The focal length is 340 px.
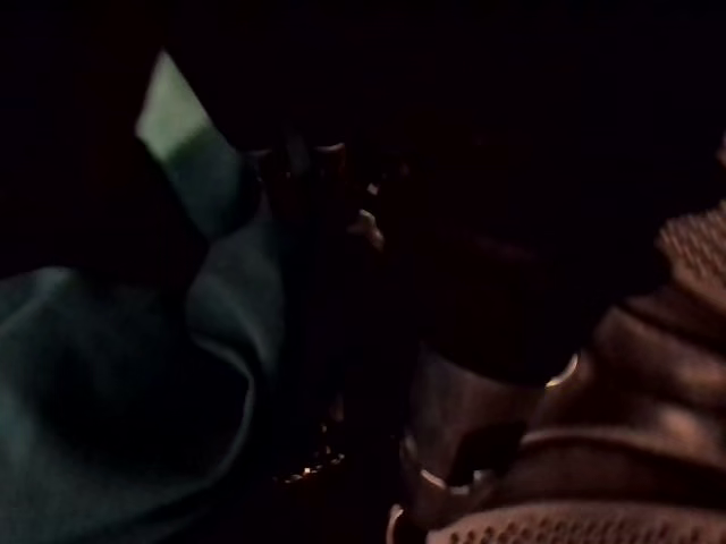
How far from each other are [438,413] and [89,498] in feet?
0.265

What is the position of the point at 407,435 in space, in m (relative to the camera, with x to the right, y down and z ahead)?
(0.007, 0.031, 0.069)

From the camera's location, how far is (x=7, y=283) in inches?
3.36

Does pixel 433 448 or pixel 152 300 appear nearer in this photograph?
pixel 433 448

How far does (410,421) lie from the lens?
0.067 metres

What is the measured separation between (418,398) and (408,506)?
2.8cm

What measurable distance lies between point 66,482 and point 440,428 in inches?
3.32

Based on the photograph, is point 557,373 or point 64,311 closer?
point 557,373

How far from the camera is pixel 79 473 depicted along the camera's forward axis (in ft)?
0.253

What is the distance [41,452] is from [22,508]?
0.012 m

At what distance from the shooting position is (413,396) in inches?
2.56

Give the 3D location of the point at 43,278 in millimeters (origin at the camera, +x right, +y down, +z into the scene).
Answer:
(-85, -1, 88)

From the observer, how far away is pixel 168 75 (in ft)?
0.224

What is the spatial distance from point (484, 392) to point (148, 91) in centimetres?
7.9

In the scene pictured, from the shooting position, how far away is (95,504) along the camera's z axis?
7.6 cm

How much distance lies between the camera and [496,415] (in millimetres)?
60

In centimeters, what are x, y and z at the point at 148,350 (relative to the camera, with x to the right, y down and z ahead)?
(-5.6, 1.7, 8.6)

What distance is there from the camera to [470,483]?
0.070 meters

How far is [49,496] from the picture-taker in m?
0.075

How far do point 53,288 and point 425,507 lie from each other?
0.105 m

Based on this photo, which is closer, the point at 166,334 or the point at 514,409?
the point at 514,409
